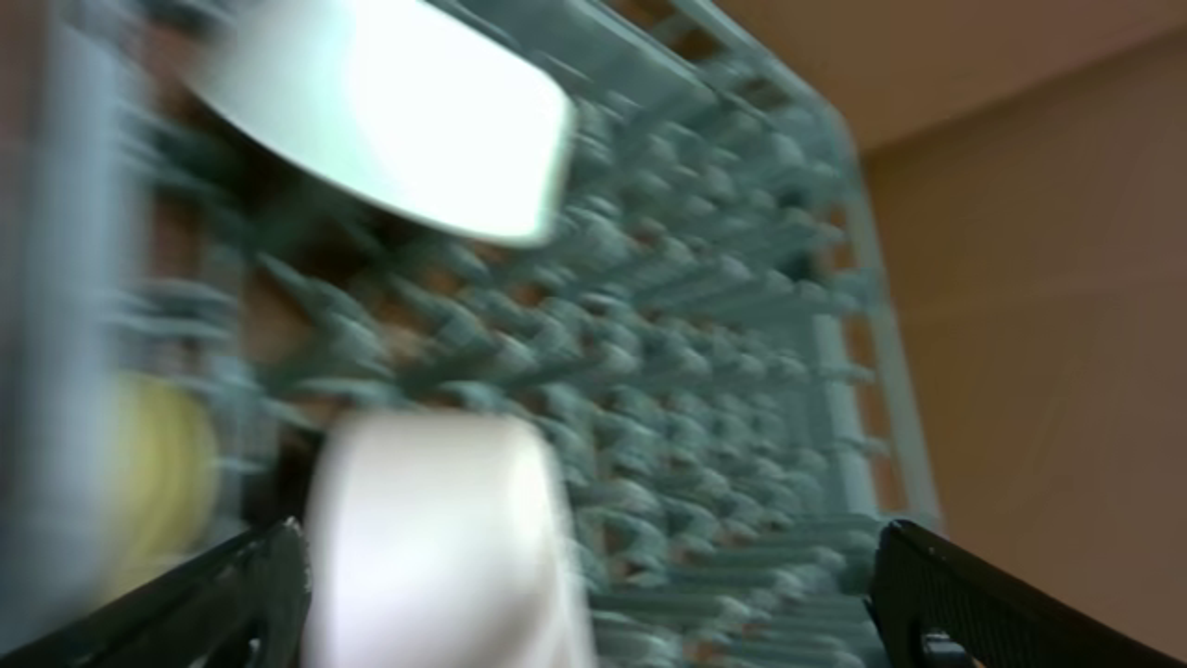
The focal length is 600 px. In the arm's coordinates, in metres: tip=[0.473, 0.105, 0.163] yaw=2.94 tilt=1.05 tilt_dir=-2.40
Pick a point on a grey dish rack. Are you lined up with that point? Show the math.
Grey dish rack: pixel (670, 362)
Where the gripper would land if lowered straight down: (413, 550)
Offset right in the image: about 0.227 m
Offset up in the image: about 0.114 m
Image right, in the arm's axes = (cos(yaw), sin(yaw)) = (cos(2.94), sin(2.94)) = (-0.980, 0.200)
Image up, in the arm's axes = (-sin(yaw), cos(yaw)) = (-0.200, -0.980)
Move = offset right * image right + offset up * image up = 0.227 * (-0.980, 0.200) + 0.114 * (-0.200, -0.980) = (-0.245, -0.066) m
Target = tip + move = (0.473, 0.105) + (-0.245, -0.066) = (0.228, 0.039) m
Length of the move = sqrt((-0.245)^2 + (-0.066)^2) = 0.254 m
Lined up (within 0.02 m)? 0.254 >= 0.02, so no
